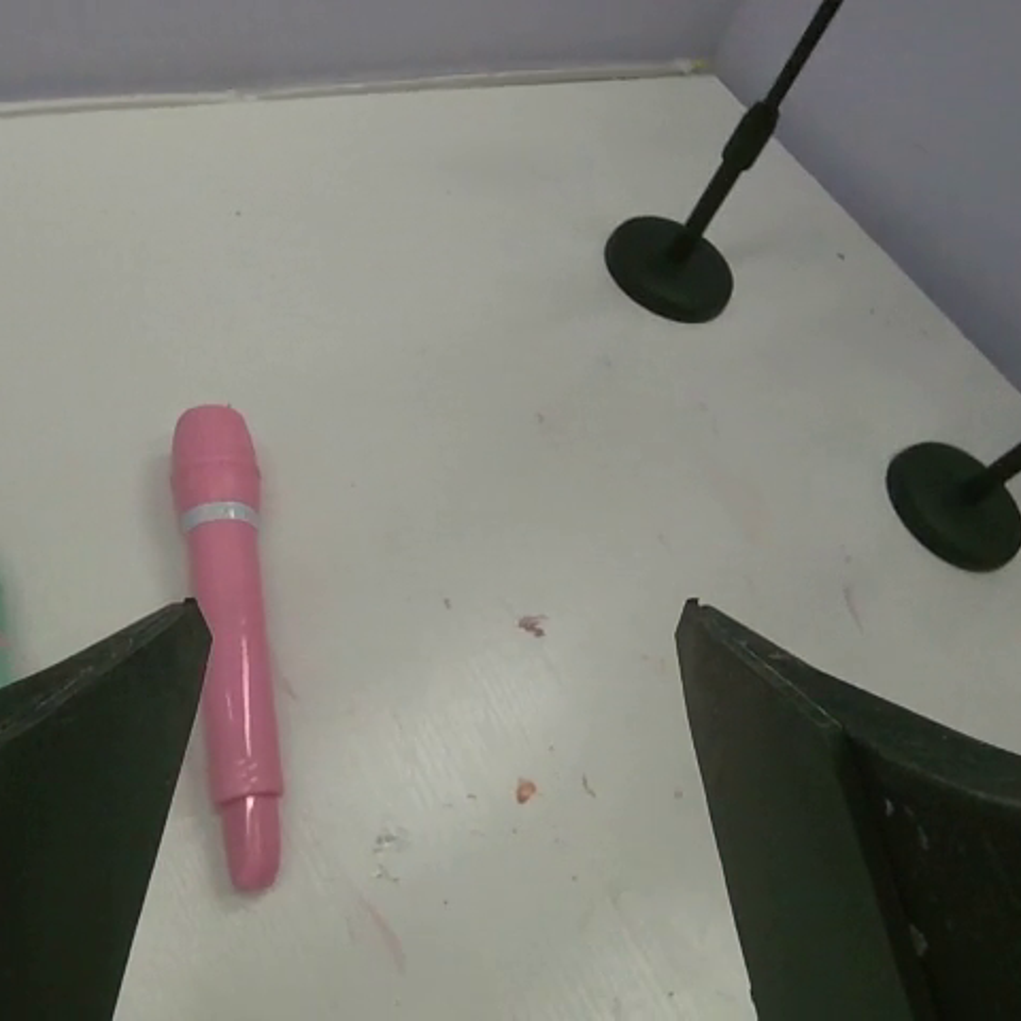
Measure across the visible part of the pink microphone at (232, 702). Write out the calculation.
Physical span ≈ 23.3 cm
Edge pixels: (210, 406), (247, 889)
Apparent span = √((247 − 210)² + (889 − 406)²) = 484 px
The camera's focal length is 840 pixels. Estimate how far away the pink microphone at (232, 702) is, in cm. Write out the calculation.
Distance from the camera = focal length × physical span / apparent span = 840 × 23.3 / 484 = 40.4 cm
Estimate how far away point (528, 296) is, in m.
0.614
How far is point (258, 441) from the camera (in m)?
0.479
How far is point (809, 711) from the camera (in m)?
0.094
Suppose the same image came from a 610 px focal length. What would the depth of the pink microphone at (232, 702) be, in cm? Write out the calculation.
Distance from the camera = focal length × physical span / apparent span = 610 × 23.3 / 484 = 29.4 cm
